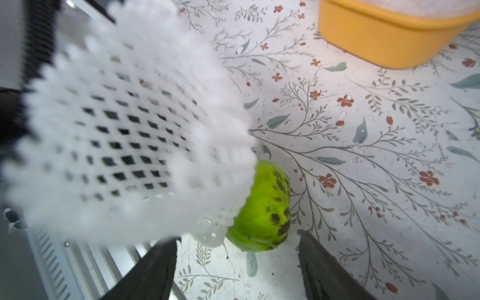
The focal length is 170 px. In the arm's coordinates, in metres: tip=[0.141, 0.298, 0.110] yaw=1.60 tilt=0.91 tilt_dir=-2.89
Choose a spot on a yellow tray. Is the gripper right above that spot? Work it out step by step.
Yellow tray: pixel (394, 40)
Spot straight below the gripper: (264, 234)
Gap right in the image: about 0.151 m
Gap up in the image: about 0.173 m
Image right, in the arm's axes = (cos(yaw), sin(yaw)) = (cos(1.60), sin(1.60)) = (-0.029, 1.000)
Image up, in the arm's axes = (-sin(yaw), cos(yaw)) = (-1.000, -0.029)
Move = gap right * image right + gap up * image up = 0.151 * (-0.029, 1.000) + 0.173 * (-1.000, -0.029) = (-0.177, 0.146) m
Target = tip + move = (0.141, 0.298) + (-0.177, 0.146) = (-0.036, 0.444) m
Distance to move = sqrt((-0.177)^2 + 0.146^2) = 0.229 m
Lined up (within 0.02 m)? 0.229 >= 0.02, so no
